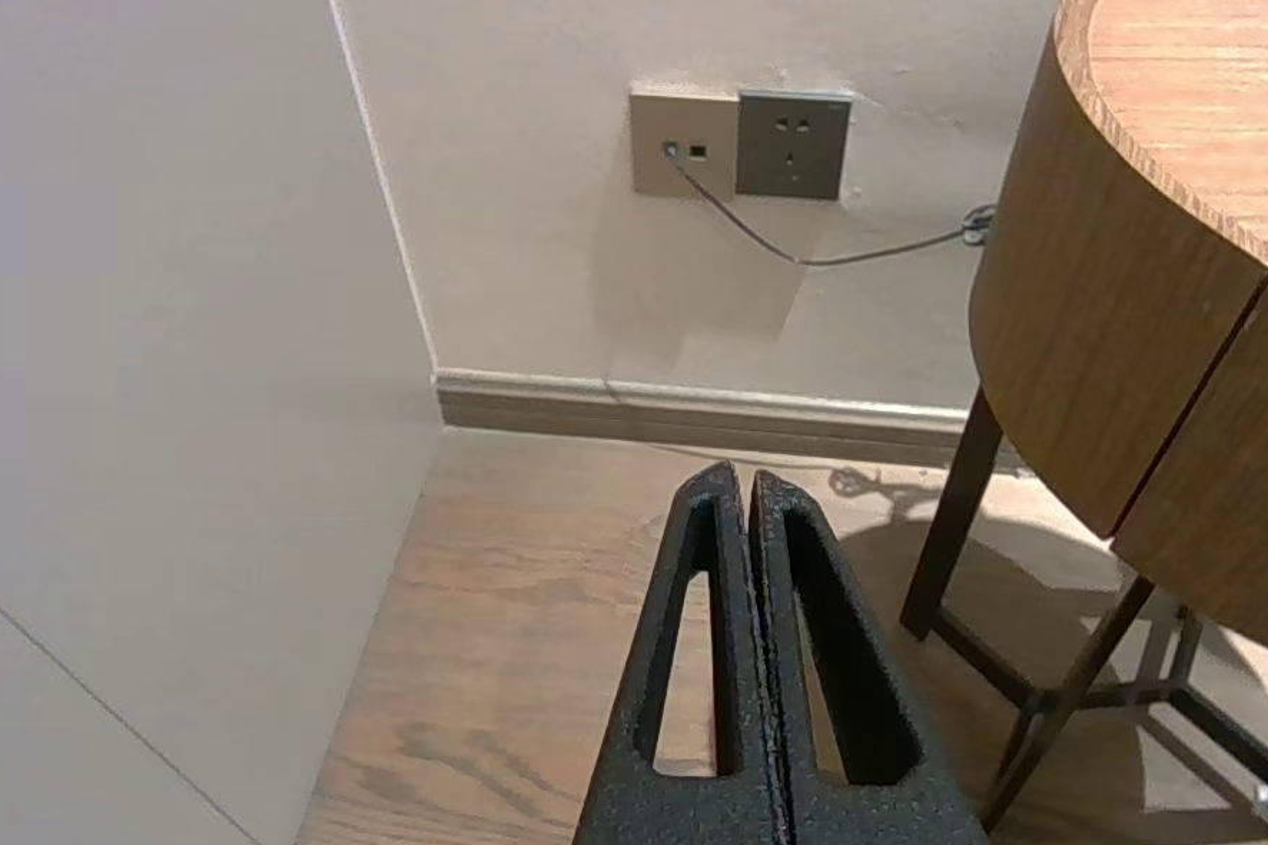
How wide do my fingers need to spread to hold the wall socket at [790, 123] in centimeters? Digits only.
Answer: 9.1
